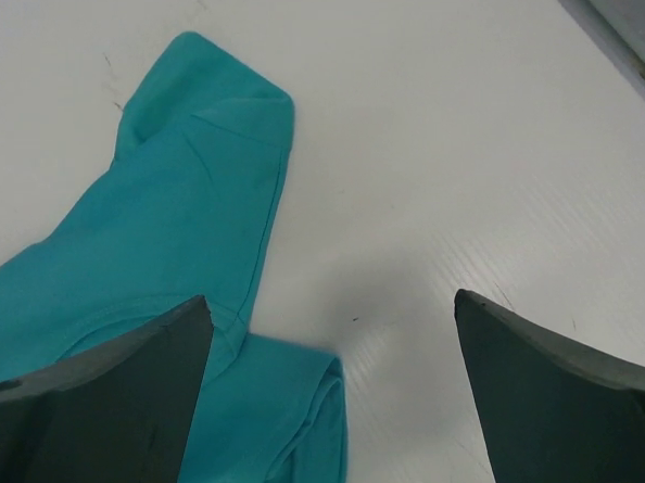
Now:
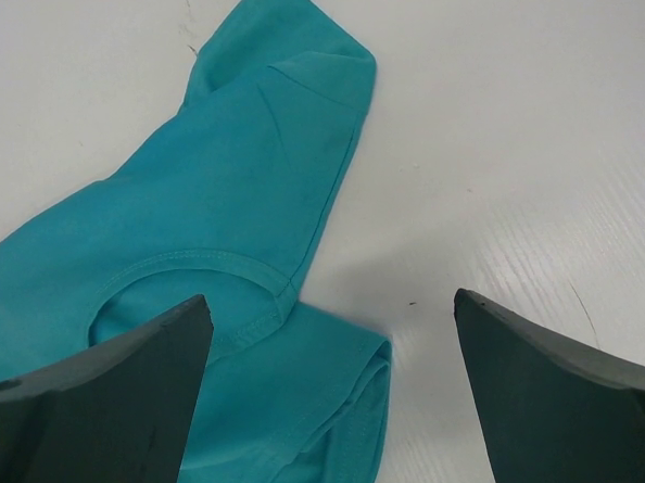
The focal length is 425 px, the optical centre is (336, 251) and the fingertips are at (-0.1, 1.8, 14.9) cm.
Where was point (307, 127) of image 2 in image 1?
[236, 167]
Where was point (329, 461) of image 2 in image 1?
out of view
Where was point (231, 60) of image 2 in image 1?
[157, 112]
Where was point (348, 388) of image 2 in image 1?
[304, 408]
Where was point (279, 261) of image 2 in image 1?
[225, 298]
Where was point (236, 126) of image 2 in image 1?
[168, 174]
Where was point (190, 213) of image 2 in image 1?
[133, 262]
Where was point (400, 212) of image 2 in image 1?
[335, 236]
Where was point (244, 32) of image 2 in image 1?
[166, 85]
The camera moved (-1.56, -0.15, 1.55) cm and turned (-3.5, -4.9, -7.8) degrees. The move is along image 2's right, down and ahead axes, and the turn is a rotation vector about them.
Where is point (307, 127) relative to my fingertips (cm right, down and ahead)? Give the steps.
Same point in image 1: (236, 167)
Lens distortion: small
Without the rotation = (236, 167) rotated by (3.5, 4.9, 7.8) degrees = (286, 131)
Disparity in x = 286 - 307 = -21 px
Pixels from centre = 286 - 336 = -50 px
Depth = (focal length * move right - pixels from centre * move ahead) / disparity = (425 * (-1.56) - (-50) * 1.55) / (-21) = (-663 - (-77.5)) / (-21) = -585.5 / (-21) = 27.9 cm
Right of the camera = (x - centre x) * depth / focal length = (307 - 336) * 27.9 / 425 = -1.9 cm
Down from the camera = (y - centre y) * depth / focal length = (127 - 251) * 27.9 / 425 = -8.1 cm
From the fingertips = (right, down, depth) - fingertips = (-1.9, -8.1, 27.9) - (-0.1, 1.8, 14.9) = (-1.8, -9.9, 13.0) cm
If I closed now, would that point be between the fingertips? no
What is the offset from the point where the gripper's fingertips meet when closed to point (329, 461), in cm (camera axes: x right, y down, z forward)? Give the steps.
Same point in image 1: out of view, so can't triangulate
Estimated depth: about 24.9 cm
Right of the camera: about -0.4 cm
Down from the camera: about 12.5 cm
From the fingertips = (right, down, depth) - fingertips = (-0.4, 12.5, 24.9) - (-0.1, 1.8, 14.9) = (-0.3, 10.7, 10.0) cm
If I closed now, would that point be between the fingertips? no
